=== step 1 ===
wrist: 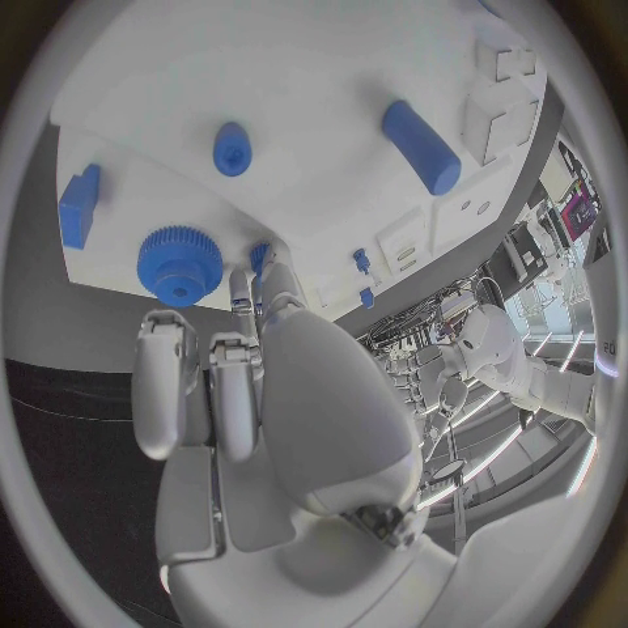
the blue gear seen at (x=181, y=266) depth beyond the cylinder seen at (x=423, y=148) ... 4.5 cm.
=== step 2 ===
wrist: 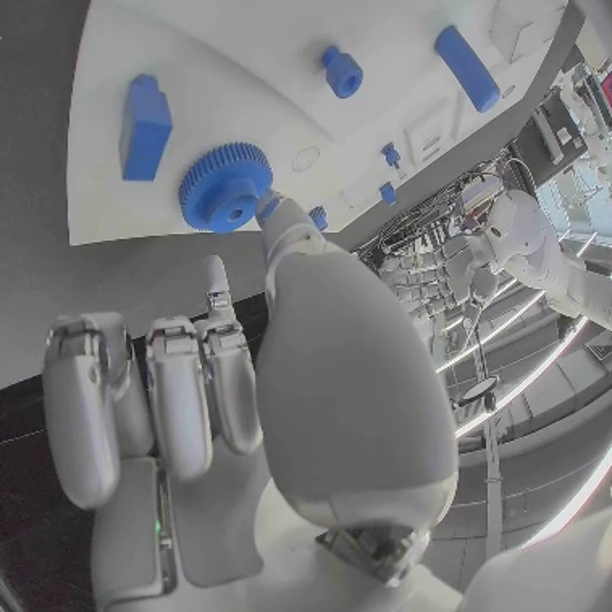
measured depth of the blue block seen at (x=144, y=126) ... 4.4 cm.
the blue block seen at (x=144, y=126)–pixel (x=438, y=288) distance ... 39.9 cm.
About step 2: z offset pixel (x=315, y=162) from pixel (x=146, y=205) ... 6.0 cm.
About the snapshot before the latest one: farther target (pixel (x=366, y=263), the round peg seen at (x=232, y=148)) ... Pixel (x=366, y=263).
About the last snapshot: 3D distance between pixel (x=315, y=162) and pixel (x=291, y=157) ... 2.9 cm.
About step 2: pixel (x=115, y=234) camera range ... 10.1 cm.
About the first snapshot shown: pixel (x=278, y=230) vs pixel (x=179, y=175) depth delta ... 4.6 cm.
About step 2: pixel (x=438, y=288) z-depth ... 33.5 cm.
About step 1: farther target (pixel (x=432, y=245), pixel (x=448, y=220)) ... Pixel (x=432, y=245).
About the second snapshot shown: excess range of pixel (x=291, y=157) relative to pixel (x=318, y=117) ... 3.9 cm.
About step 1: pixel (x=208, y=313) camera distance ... 17.9 cm.
